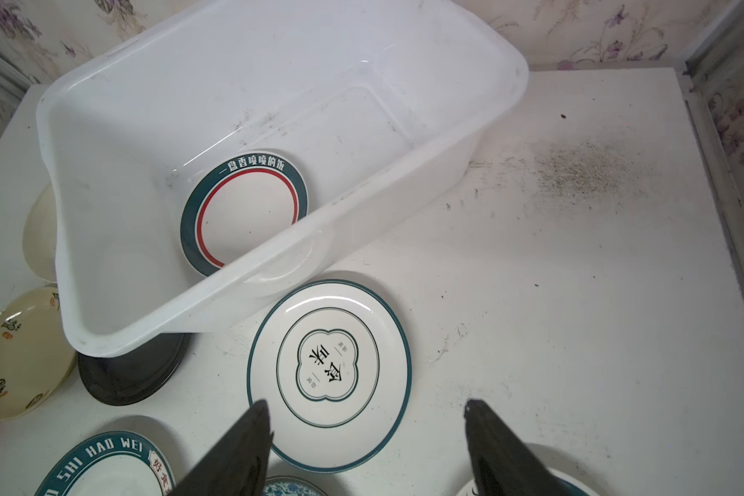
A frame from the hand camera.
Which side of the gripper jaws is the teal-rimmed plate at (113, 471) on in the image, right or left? left
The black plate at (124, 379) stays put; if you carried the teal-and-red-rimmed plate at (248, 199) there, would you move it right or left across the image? left
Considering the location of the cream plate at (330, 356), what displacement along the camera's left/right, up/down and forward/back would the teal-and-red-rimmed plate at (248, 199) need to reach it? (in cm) 12.2 right, then 17.9 down, then 6.9 back
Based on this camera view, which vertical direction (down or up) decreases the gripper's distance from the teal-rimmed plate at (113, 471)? down
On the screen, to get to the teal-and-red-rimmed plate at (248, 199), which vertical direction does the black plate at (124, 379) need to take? up
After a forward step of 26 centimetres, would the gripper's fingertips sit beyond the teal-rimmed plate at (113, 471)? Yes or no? yes
